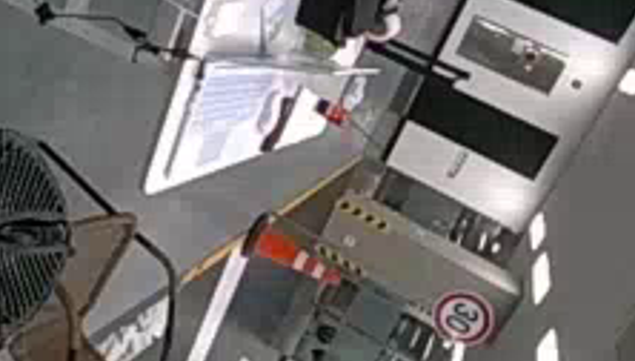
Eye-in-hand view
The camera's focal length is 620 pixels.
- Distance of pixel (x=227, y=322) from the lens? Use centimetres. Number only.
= 556.9
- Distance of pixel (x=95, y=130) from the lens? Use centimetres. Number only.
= 219.3
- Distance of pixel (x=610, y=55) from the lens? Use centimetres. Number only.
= 919.9
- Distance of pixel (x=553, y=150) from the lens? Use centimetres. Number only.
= 949.2
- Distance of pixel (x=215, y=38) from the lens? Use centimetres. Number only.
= 109.8
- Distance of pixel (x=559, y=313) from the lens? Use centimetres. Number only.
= 595.2
